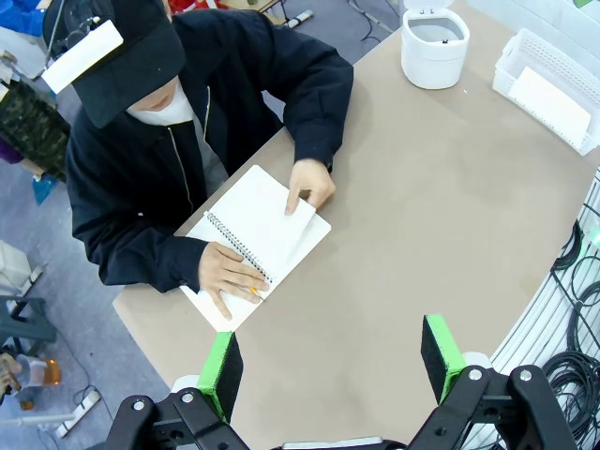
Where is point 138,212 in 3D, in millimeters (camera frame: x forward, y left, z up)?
(662, 337, 35)

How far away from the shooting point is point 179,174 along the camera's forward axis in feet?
2.239

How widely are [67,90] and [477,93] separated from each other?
3.177m

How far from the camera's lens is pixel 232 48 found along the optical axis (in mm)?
564

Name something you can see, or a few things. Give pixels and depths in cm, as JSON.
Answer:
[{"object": "white basket", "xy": [522, 49], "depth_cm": 63.6}, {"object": "top page", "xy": [280, 228], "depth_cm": 62.6}, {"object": "spiral notebook", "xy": [254, 211], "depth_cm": 64.7}]

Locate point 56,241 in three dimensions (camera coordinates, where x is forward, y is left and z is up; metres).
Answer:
(1.850, 1.600, -0.083)

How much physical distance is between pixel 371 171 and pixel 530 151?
13.81 inches

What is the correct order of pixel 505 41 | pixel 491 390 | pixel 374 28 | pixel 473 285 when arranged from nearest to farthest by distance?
1. pixel 491 390
2. pixel 473 285
3. pixel 505 41
4. pixel 374 28

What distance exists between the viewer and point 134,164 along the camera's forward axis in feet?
1.969

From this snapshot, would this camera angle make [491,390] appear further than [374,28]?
No

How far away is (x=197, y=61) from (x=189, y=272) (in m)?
0.380

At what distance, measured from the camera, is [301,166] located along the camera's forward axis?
1.945ft

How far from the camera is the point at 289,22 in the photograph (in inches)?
79.64

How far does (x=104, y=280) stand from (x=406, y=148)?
26.13 inches

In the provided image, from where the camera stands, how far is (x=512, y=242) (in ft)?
1.760

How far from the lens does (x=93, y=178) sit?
561 millimetres

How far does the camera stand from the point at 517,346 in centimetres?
59.8

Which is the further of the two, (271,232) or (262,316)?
(271,232)
